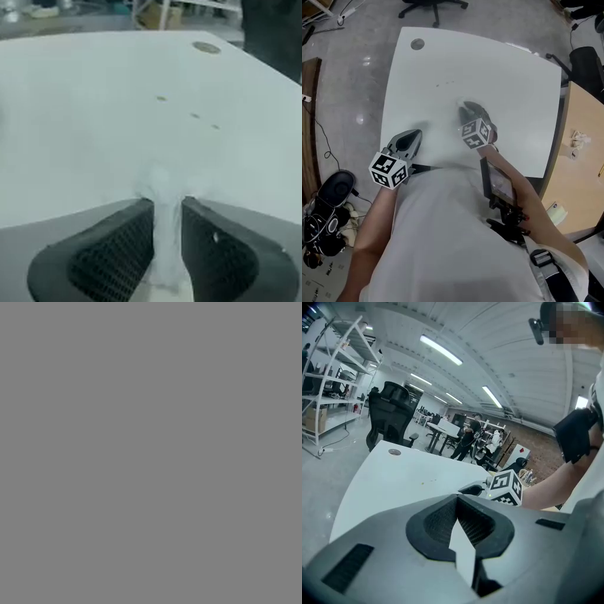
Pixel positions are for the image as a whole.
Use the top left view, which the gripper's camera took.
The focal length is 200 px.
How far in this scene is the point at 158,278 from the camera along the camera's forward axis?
0.389ft

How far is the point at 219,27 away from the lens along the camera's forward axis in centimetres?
278.2

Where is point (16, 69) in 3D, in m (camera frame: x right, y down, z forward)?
(-0.158, -0.086, 0.199)

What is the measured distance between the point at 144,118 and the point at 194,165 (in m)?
0.06

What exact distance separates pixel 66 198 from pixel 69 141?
4.6 cm

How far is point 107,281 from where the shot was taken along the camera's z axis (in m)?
0.08

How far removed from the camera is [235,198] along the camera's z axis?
0.461ft

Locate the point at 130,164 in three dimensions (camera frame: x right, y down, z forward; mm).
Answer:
(-14, 10, 146)

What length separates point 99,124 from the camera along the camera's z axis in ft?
0.55

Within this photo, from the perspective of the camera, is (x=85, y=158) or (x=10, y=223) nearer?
(x=10, y=223)

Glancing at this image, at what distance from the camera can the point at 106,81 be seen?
0.685 ft

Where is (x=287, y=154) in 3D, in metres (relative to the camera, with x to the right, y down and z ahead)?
(0.128, 0.009, 0.171)

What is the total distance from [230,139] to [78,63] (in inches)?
7.63

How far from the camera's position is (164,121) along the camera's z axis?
0.591ft

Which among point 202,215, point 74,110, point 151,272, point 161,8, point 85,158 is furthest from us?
point 161,8

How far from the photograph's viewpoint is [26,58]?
0.22 meters

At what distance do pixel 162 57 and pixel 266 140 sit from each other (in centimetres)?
18.4

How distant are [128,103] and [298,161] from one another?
0.561ft

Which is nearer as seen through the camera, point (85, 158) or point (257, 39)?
point (85, 158)

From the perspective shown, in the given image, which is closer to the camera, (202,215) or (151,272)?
(202,215)

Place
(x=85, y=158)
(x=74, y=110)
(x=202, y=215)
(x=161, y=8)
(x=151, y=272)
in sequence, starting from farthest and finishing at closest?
(x=161, y=8), (x=74, y=110), (x=85, y=158), (x=151, y=272), (x=202, y=215)

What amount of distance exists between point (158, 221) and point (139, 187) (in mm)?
26

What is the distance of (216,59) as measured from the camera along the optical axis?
296 millimetres
